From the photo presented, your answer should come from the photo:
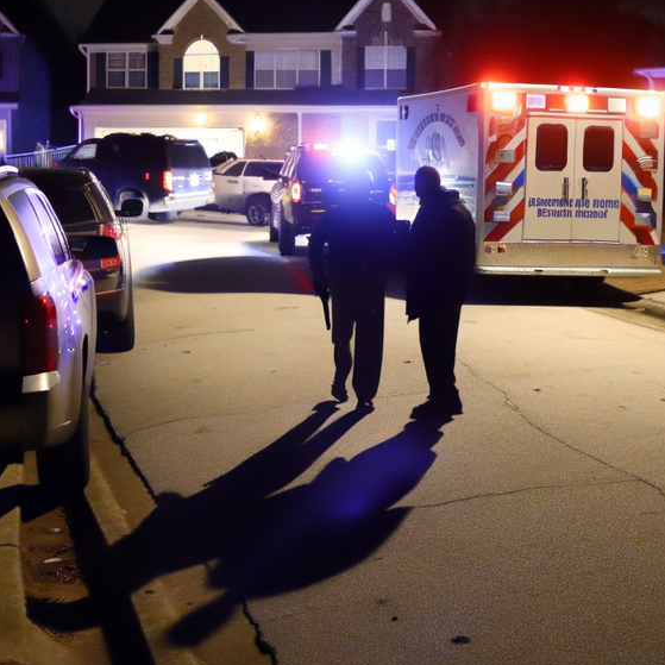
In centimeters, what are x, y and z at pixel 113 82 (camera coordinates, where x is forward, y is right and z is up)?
(4514, -869, 989)

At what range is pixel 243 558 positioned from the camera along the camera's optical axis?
18.6 feet

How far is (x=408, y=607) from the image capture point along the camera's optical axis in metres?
5.04

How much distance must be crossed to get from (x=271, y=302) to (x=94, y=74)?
3337 centimetres

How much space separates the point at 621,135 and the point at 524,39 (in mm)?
45386

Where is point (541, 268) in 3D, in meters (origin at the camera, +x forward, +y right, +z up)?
(14.46, 2.62, 0.81)

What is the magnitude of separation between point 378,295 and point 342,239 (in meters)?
0.50

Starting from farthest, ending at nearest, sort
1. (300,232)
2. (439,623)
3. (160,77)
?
(160,77) > (300,232) > (439,623)

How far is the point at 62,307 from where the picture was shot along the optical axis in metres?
5.94

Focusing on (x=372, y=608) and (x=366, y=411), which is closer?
(x=372, y=608)

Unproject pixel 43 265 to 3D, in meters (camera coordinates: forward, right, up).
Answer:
(5.97, -1.50, 0.35)

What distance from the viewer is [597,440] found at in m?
7.67

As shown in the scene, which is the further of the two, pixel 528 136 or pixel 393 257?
pixel 528 136

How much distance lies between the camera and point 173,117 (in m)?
43.9

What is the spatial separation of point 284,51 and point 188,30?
12.6 ft

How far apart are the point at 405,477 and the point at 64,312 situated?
222cm

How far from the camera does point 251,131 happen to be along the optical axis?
1717 inches

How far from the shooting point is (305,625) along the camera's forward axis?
16.0ft

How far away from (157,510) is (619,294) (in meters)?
10.7

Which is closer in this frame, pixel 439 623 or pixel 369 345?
pixel 439 623

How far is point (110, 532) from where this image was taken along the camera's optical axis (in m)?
6.05

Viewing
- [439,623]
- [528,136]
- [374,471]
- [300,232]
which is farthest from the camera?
[300,232]

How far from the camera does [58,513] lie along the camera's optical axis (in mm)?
6719
